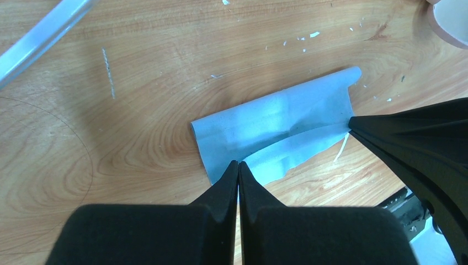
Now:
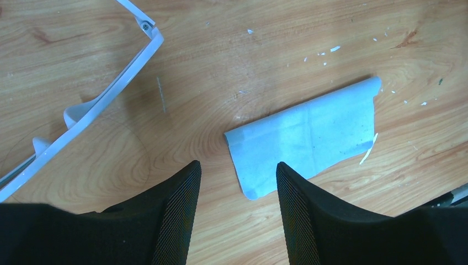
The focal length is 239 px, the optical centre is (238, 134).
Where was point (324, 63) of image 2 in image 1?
[304, 50]
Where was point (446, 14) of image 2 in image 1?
[409, 11]
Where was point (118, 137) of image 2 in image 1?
[42, 131]
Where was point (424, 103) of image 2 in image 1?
[389, 99]
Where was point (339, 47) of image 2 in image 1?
[318, 33]
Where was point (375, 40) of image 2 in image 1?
[351, 29]
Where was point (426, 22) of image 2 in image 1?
[394, 18]
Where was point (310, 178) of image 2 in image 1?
[286, 178]
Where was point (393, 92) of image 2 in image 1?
[365, 86]
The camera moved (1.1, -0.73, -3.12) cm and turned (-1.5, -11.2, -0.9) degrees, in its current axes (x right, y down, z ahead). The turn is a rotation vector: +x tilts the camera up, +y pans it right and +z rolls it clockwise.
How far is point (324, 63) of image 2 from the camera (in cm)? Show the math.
Match in image 1: (304, 50)
Lens distortion: small
Without the rotation = (304, 50) rotated by (1.5, 11.2, 0.9) degrees = (360, 37)
Parallax in x = 360 - 324 = 36 px
Pixels from centre = 360 - 238 = 122 px
Depth = (focal length · move right - pixels from centre · move ahead) / parallax = (239 · 1.1 - 122 · (-3.12)) / 36 = (262.9 - (-380.64)) / 36 = 643.54 / 36 = 17.9 cm
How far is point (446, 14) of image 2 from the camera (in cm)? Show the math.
Match in image 1: (409, 11)
Lens distortion: small
Without the rotation = (409, 11) rotated by (1.5, 11.2, 0.9) degrees = (499, -18)
Parallax in x = 499 - 446 = 53 px
Pixels from centre = 499 - 238 = 261 px
Depth = (focal length · move right - pixels from centre · move ahead) / parallax = (239 · 1.1 - 261 · (-3.12)) / 53 = (262.9 - (-814.32)) / 53 = 1077.22 / 53 = 20.3 cm
